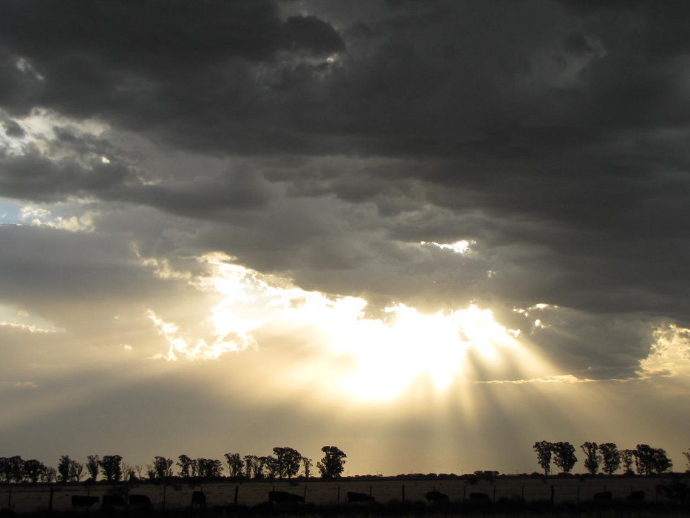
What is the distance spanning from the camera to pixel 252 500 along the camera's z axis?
222ft

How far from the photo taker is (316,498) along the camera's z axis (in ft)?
240

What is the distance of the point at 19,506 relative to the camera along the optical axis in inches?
2317

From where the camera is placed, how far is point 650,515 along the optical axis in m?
37.4

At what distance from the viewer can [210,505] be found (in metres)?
48.4

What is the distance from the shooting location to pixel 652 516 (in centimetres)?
3698

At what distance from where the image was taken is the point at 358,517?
1501 inches

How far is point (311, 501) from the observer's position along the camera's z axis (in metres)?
64.5

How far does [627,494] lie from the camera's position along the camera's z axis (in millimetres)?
73519
